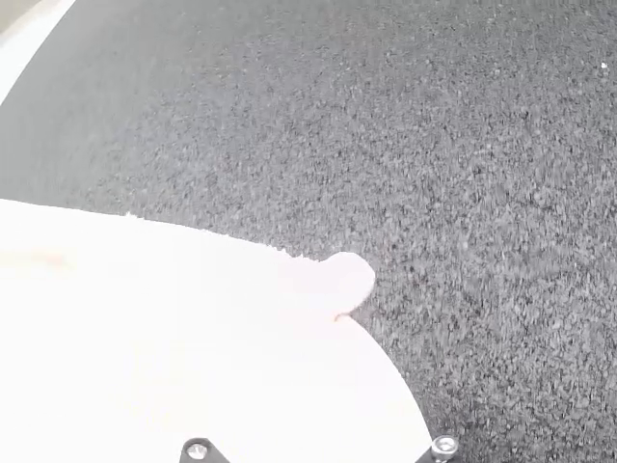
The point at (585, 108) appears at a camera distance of 17.6cm.
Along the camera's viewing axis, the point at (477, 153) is 19.2cm out.
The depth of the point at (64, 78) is 48.7cm.
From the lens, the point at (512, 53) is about 20.7cm away.
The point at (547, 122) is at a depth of 18.2cm.
